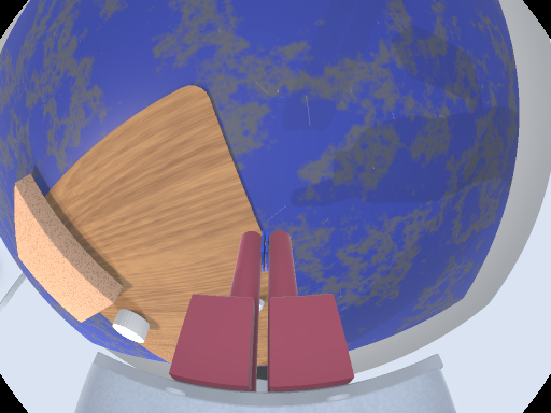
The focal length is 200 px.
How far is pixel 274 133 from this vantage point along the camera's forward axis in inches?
4.54

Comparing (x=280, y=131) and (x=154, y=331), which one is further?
(x=154, y=331)

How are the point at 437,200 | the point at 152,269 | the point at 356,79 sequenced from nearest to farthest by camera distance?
1. the point at 356,79
2. the point at 437,200
3. the point at 152,269

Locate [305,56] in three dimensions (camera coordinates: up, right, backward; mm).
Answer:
(87, 17, -93)

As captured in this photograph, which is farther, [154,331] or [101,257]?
[154,331]

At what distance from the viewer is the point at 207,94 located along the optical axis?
10.0 cm

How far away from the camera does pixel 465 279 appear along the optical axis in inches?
8.75

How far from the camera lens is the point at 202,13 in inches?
2.93

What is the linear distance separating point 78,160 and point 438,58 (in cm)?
30.0

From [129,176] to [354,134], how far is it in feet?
0.528

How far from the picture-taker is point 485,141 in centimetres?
11.3

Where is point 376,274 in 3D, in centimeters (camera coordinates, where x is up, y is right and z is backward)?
(-7.1, 10.4, -18.2)

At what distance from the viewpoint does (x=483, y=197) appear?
144 mm

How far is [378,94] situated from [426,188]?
91 millimetres

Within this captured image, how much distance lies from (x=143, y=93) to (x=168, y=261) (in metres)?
0.140

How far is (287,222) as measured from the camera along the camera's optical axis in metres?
0.145

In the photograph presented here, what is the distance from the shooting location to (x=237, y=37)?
0.279ft
